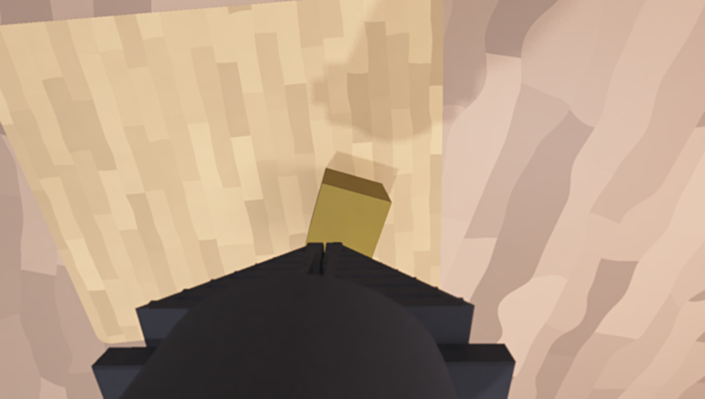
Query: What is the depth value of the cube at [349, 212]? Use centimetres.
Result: 20.6
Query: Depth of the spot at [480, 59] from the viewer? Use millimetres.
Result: 225
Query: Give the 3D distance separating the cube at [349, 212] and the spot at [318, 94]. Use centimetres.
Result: 9.4
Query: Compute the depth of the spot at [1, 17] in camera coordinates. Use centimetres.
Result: 20.4
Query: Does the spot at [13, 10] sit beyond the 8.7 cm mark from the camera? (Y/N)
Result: Y
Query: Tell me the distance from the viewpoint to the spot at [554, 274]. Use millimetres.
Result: 289
